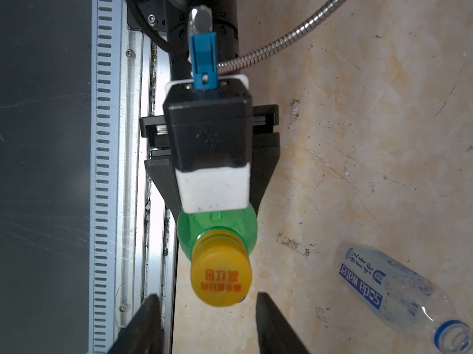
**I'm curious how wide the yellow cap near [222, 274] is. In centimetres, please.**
About 2.7 cm.

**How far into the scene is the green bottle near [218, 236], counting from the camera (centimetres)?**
About 10.3 cm.

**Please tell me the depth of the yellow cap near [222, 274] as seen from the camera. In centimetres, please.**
About 9.7 cm.

